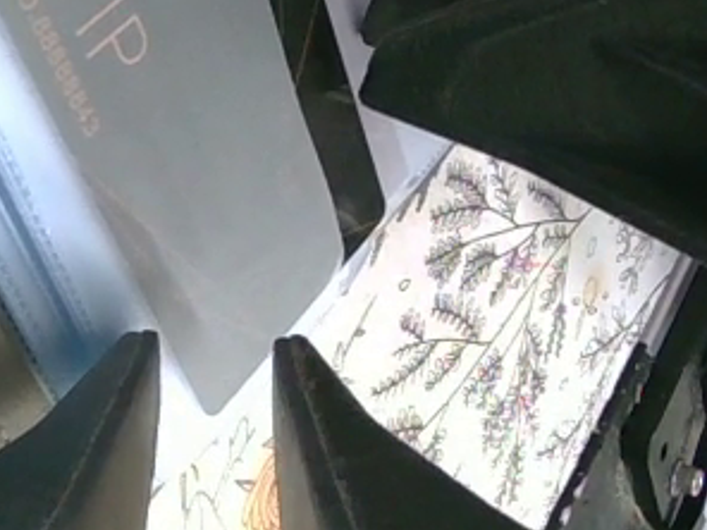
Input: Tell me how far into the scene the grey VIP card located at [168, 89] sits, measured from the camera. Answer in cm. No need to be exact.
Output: approximately 14 centimeters
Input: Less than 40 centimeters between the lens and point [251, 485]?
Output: yes
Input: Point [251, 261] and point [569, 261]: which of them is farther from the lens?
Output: point [569, 261]
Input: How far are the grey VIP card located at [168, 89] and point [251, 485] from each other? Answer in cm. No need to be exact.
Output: approximately 9 centimeters
